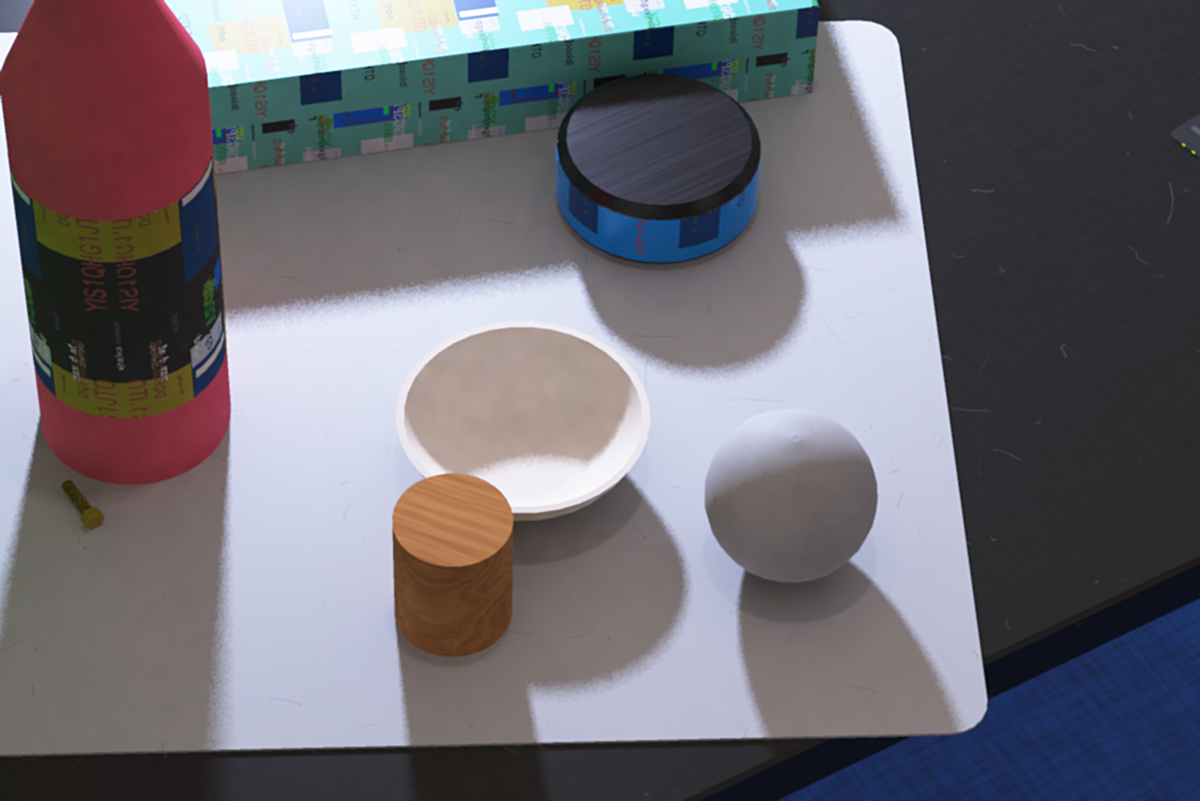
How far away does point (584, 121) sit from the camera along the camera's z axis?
1.665 m

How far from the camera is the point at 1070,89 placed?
5.698 feet

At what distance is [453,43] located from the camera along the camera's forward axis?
5.482 ft

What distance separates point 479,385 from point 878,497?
0.166 meters

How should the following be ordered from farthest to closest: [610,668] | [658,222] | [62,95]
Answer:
1. [658,222]
2. [610,668]
3. [62,95]

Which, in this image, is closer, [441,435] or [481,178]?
[441,435]

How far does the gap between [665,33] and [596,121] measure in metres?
0.051

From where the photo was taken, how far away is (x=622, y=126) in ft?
5.460

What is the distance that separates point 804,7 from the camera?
1691 mm

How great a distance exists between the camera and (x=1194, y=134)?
5.640ft

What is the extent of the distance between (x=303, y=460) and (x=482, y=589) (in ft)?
0.409

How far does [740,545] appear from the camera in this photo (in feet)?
4.977

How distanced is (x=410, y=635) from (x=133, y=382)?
0.471ft

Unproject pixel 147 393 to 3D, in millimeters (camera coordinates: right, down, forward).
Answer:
(-174, -3, 1536)

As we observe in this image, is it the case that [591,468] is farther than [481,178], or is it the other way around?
[481,178]

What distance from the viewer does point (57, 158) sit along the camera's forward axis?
144.2 centimetres

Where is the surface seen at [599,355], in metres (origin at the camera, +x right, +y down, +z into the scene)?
(0.000, -0.018, 1.590)

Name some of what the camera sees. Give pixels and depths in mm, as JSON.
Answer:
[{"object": "bowl", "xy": [526, 415], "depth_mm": 1599}, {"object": "can", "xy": [657, 168], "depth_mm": 1648}]
